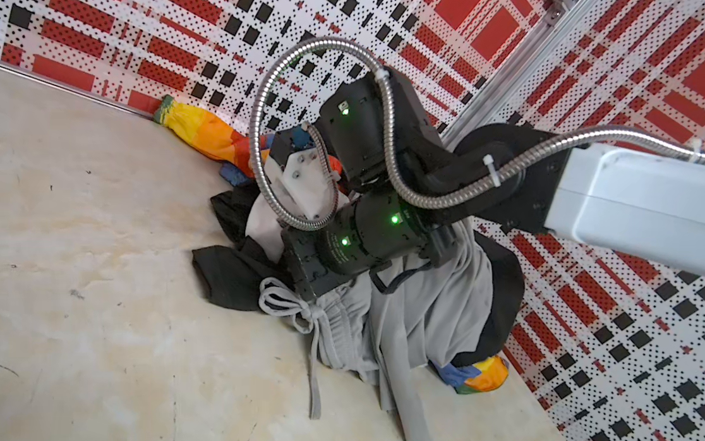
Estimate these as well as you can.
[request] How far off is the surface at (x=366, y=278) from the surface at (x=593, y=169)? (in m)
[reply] 0.219
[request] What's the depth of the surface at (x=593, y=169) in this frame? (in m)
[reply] 0.272
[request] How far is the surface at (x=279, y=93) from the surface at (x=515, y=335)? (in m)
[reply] 0.567
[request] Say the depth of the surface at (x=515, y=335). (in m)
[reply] 0.795
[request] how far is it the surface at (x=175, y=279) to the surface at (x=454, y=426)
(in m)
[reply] 0.357
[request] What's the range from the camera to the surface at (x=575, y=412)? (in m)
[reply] 0.724
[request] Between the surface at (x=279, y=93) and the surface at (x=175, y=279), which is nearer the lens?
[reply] surface at (x=175, y=279)
